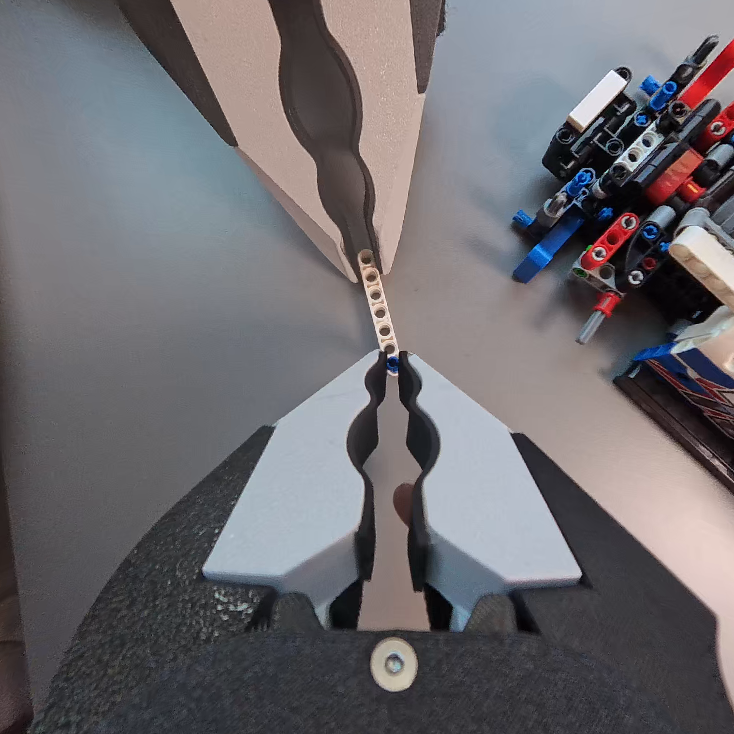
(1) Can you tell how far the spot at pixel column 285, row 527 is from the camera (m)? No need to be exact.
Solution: 0.07 meters
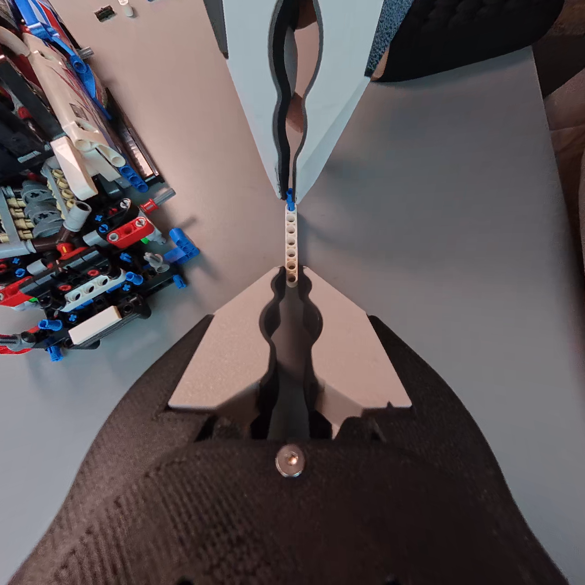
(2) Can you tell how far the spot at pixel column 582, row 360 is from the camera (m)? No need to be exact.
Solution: 0.14 meters
